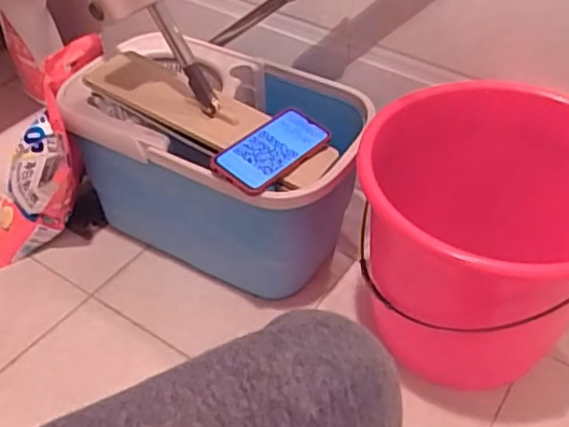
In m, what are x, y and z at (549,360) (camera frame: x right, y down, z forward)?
(0.396, 0.220, 0.913)

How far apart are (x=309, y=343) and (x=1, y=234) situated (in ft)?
2.86

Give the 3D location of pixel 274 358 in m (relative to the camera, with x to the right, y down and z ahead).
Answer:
(-0.005, 0.078, 0.335)

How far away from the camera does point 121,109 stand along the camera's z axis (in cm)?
91.7

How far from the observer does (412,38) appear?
3.098 feet

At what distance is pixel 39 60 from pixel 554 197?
1.01 metres

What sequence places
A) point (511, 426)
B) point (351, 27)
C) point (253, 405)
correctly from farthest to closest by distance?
1. point (351, 27)
2. point (511, 426)
3. point (253, 405)

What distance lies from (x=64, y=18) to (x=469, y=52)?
2.874ft

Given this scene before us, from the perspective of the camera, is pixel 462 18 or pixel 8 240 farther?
pixel 8 240

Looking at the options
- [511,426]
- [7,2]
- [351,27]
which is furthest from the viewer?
[7,2]

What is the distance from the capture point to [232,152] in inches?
32.36

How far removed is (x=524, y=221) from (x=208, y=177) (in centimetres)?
45.4

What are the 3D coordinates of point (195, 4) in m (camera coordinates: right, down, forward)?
(-0.169, -0.398, 1.203)

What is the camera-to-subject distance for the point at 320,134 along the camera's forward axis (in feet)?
2.84

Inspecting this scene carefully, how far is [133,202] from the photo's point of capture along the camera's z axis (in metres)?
1.01

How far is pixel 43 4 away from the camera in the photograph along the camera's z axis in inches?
52.03

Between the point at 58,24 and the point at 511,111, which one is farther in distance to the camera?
the point at 58,24

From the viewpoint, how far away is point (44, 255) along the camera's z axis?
1.09m

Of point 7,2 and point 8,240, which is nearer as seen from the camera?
point 8,240

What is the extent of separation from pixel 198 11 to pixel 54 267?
21.57 inches

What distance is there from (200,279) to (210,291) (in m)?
0.03

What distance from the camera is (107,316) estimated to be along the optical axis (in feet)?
3.26

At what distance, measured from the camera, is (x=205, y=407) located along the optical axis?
325 millimetres
